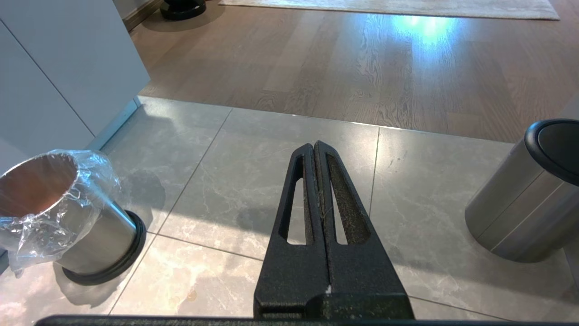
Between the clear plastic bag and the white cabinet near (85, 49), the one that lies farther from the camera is the white cabinet.
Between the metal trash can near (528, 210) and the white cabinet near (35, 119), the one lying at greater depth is the white cabinet.
